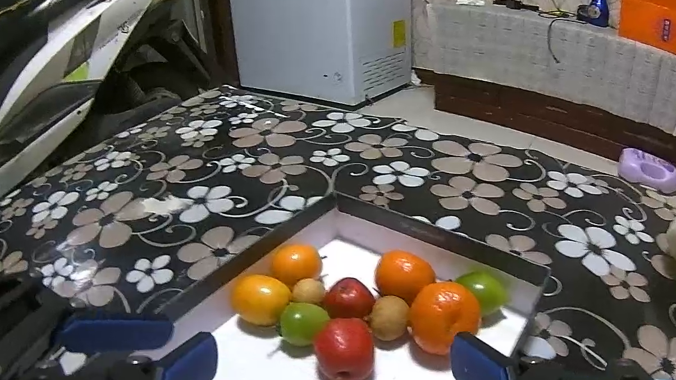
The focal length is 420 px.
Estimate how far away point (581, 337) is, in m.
0.24
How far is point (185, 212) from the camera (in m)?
0.40
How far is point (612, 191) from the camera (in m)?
0.38
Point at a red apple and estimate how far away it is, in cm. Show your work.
Pixel: (345, 348)
Edge pixels: (314, 351), (374, 351)
Span in the image = 374 − 314 = 60 px
Real span ≈ 3.2 cm
Depth = focal length × real span / span in the image = 420 × 3.2 / 60 = 22.4 cm
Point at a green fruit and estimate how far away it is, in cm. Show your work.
Pixel: (301, 323)
Edge pixels: (286, 341), (314, 305)
Span in the image = √((314 − 286)² + (341 − 305)²) = 46 px
Real span ≈ 2.7 cm
Depth = focal length × real span / span in the image = 420 × 2.7 / 46 = 24.7 cm
